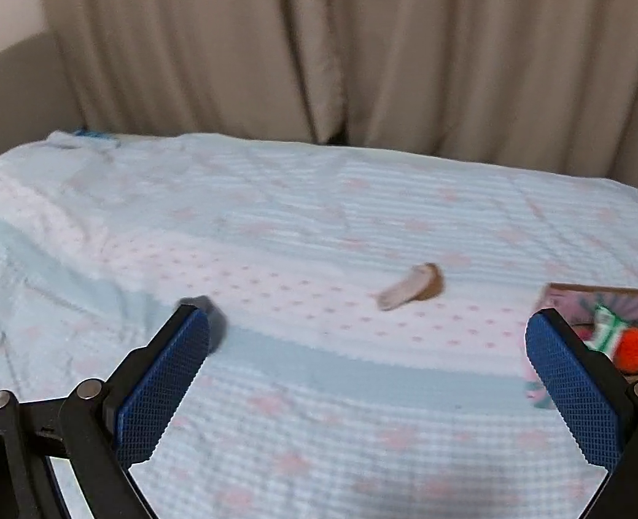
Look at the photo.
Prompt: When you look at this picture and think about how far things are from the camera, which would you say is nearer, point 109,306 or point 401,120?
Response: point 109,306

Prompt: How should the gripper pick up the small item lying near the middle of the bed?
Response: Close the fingers gently across its narrow sides and lift straight up, taking care not to pinch the bed cover.

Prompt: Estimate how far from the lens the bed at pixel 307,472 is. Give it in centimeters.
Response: 44.7cm

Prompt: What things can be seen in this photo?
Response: A bed with a patterned cover, long curtains, a small pinkish and brown item, a box of colourful things, a dark grey item and two gripper fingers.

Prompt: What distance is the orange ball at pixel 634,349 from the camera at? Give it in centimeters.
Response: 42.2cm

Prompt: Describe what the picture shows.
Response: A gripper with blue padded fingers is held over a bed with a pale patterned cover, where a small item lies near the middle and an open box of things sits at the right, with curtains behind.

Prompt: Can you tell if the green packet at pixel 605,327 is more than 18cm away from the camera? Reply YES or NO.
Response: YES

